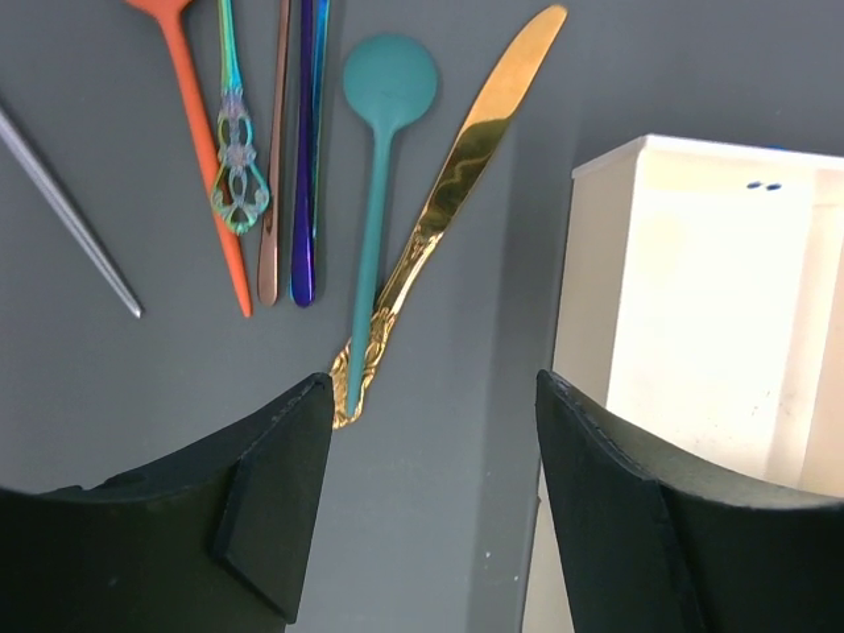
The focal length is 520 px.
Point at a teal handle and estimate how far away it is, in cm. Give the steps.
Pixel: (371, 251)
Opposite edges: (350, 414), (385, 134)
Size in the image = √((385 − 350)² + (414 − 134)²) = 282 px
Actual size ≈ 13.0 cm
Depth = focal length × actual size / size in the image = 520 × 13.0 / 282 = 24.0 cm
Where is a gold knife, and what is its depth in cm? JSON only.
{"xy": [508, 82], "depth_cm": 23.8}
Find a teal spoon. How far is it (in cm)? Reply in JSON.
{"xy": [391, 79], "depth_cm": 22.5}
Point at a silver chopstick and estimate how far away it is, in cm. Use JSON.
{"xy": [21, 152], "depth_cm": 22.4}
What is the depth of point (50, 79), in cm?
22.5
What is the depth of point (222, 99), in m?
0.226
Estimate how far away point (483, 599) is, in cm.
27.5
